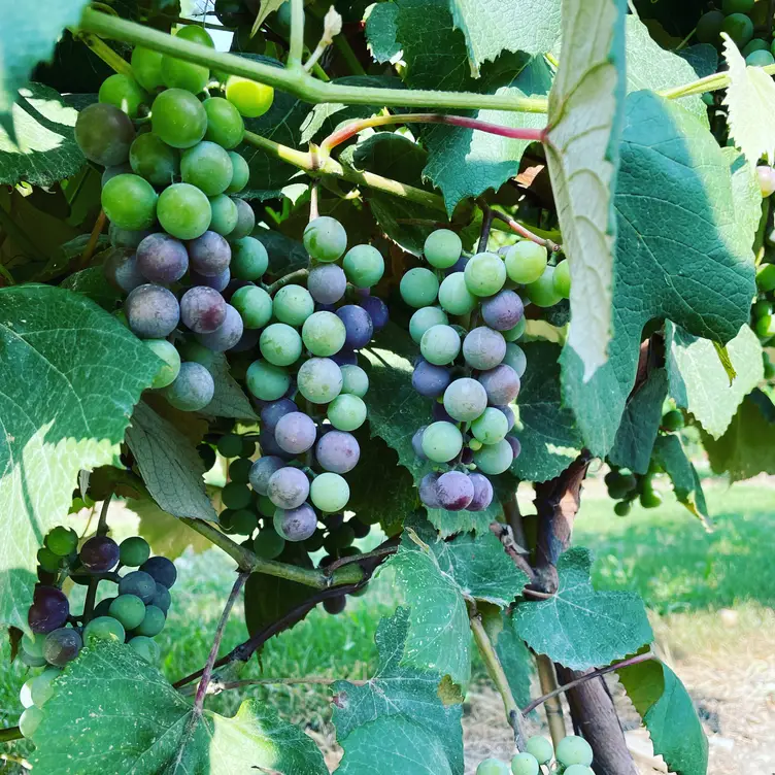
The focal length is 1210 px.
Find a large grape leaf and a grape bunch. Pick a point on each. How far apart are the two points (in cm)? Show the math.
Large grape leaf: pixel (666, 256), depth: about 44.4 cm
Grape bunch: pixel (472, 359), depth: about 42.9 cm
Offset across the image: about 8.2 cm
Depth offset = 44.4 - 42.9 = 1.5 cm
Total distance = sqrt(offset across the image^2 + depth offset^2) = sqrt(8.2^2 + 1.5^2) = 8.3 cm
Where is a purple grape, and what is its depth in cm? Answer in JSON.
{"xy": [152, 311], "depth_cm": 38.5}
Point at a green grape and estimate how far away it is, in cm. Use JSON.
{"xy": [178, 119], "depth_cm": 37.6}
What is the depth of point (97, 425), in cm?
37.2
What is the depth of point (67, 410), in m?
0.382
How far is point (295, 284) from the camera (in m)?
0.442
